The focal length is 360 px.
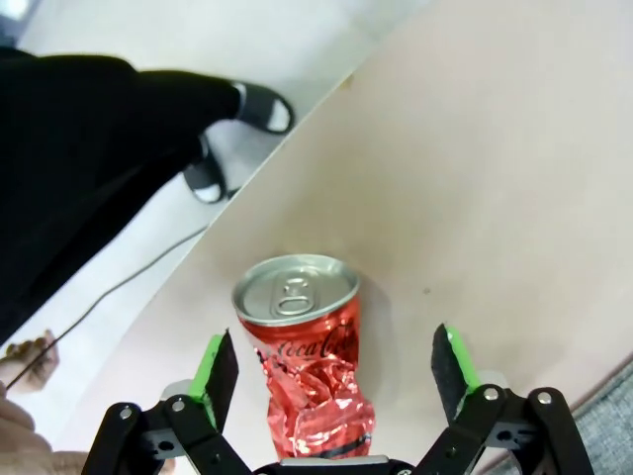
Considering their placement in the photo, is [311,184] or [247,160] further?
[247,160]

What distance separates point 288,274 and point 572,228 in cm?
14.1

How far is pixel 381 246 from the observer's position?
160mm

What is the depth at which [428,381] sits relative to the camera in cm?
18.9

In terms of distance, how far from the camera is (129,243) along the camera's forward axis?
1.056 metres

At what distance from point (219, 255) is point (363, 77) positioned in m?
0.101

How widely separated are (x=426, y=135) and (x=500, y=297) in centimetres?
9.0

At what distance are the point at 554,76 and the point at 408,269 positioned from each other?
11.4cm

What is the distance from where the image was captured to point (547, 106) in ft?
0.419

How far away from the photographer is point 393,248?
0.524ft

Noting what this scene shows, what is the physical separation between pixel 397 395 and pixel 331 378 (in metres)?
0.079

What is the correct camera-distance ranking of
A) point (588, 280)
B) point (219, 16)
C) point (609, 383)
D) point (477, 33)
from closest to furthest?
point (477, 33) < point (588, 280) < point (609, 383) < point (219, 16)

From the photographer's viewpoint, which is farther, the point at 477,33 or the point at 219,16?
the point at 219,16

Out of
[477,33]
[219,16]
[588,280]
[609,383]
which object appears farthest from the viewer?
[219,16]

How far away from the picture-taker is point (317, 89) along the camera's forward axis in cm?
86.2

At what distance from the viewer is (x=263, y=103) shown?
31.58 inches

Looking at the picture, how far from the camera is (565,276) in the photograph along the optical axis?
6.23 inches

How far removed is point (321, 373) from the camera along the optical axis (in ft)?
0.442

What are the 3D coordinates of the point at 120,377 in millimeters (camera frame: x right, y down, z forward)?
(-130, 87, 209)

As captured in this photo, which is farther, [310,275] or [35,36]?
[35,36]

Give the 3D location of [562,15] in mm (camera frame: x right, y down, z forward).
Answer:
(112, -105, 109)

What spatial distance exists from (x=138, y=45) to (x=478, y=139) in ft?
3.483

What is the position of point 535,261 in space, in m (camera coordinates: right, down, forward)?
(0.110, 0.007, 0.156)
